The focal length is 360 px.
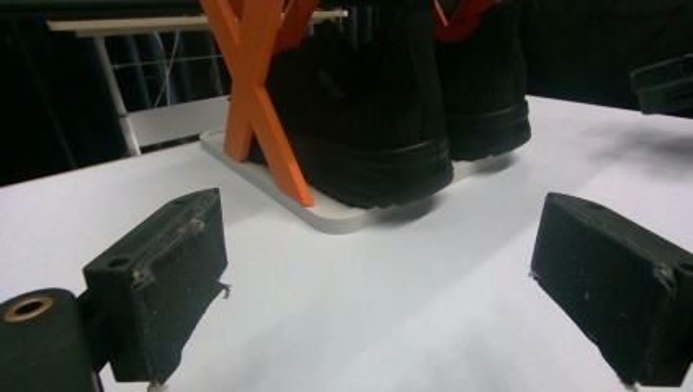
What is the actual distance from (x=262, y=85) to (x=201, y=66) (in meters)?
1.994

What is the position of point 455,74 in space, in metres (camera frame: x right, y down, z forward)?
(0.092, -0.103, 0.298)

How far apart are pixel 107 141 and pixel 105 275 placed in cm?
184.9

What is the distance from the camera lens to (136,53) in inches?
68.78

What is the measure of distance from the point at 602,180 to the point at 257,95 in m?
0.290

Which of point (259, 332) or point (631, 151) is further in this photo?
point (631, 151)

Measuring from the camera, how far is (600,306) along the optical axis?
0.076 metres

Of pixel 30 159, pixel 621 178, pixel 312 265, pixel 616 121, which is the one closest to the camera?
pixel 312 265

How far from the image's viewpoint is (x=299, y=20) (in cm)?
30.5

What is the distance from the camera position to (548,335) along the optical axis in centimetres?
16.0

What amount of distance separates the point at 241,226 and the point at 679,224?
298 mm

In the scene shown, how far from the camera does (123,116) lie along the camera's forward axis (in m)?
1.480

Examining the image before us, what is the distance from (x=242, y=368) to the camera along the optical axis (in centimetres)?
15.0

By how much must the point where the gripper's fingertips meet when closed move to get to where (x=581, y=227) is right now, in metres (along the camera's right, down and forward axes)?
(0.044, 0.000, -0.033)

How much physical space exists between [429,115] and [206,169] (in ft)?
0.738

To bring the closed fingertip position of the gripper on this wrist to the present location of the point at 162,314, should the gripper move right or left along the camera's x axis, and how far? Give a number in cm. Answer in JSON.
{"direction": "left", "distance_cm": 4.7}

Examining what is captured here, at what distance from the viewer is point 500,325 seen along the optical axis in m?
0.166

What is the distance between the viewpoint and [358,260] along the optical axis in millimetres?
213

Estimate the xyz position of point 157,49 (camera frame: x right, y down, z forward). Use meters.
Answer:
(-0.962, -0.748, 1.794)

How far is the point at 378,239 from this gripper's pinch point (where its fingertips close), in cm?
12.0

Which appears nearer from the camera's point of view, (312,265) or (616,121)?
(312,265)

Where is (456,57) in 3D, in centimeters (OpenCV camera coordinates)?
(9.3, -11.7, 29.8)

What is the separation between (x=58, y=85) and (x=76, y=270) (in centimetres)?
162.3

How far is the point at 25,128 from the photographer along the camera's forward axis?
1331mm

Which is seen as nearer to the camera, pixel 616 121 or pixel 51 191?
pixel 51 191

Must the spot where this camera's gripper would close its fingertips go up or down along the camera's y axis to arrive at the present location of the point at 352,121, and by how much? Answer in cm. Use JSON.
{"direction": "up", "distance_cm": 5.8}

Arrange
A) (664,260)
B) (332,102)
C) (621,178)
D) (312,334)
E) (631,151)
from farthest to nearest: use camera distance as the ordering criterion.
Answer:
(631,151) → (621,178) → (332,102) → (312,334) → (664,260)
